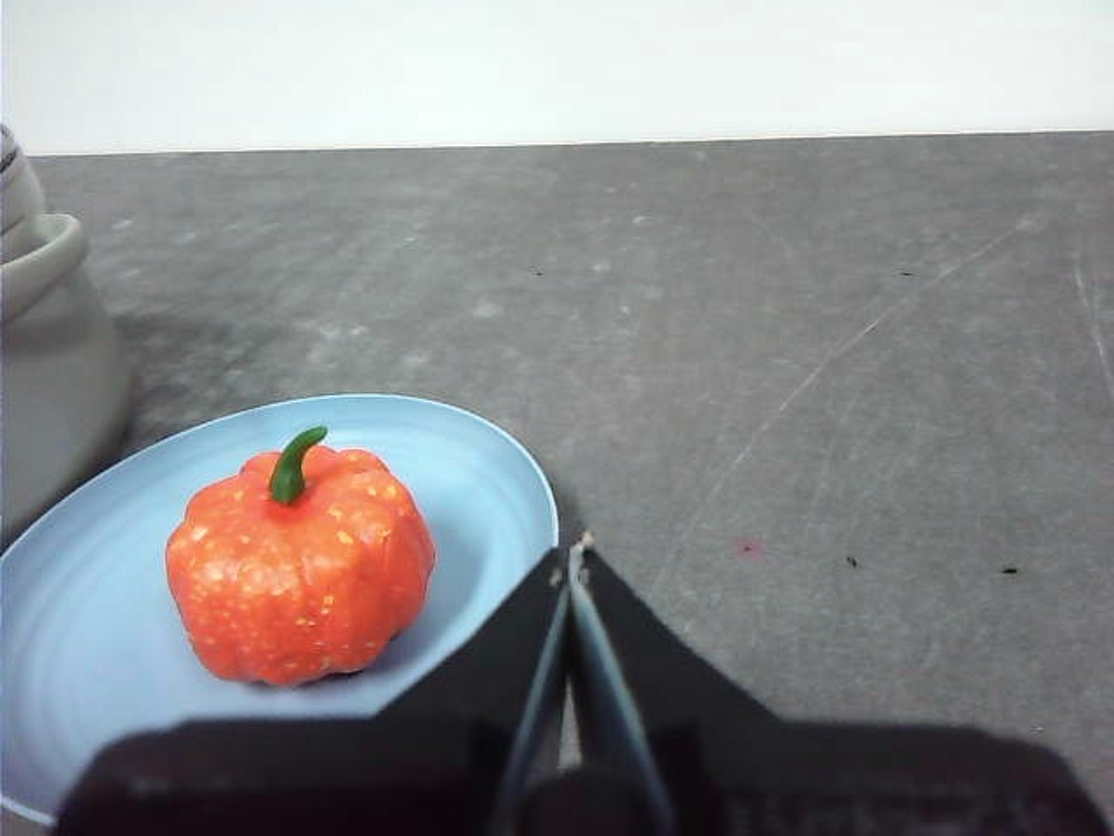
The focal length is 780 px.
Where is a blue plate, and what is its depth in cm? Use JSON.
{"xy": [107, 575], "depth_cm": 29.6}
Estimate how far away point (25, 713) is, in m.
0.24
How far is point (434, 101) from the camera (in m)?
0.73
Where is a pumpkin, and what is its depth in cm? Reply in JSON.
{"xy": [298, 565], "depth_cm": 22.6}
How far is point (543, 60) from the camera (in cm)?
69.8
